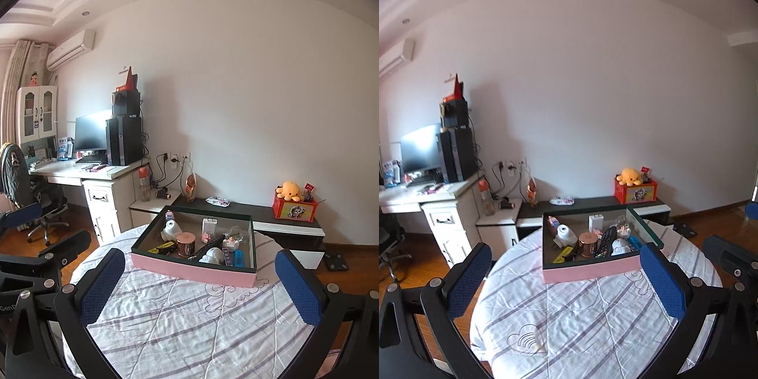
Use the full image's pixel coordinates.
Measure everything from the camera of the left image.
[INFO] which farther the spot at 235,100 or the pink box at 190,269: the spot at 235,100
[INFO] depth offset the spot at 79,96 relative to the spot at 215,47: 0.5 m
[INFO] measured depth of the spot at 349,231: 1.2 m
[INFO] real distance the pink box at 190,269 to the spot at 235,100: 1.3 m
[INFO] closer: the spot at 321,233 or the spot at 255,149: the spot at 321,233
[INFO] range to the spot at 338,231: 1.3 m
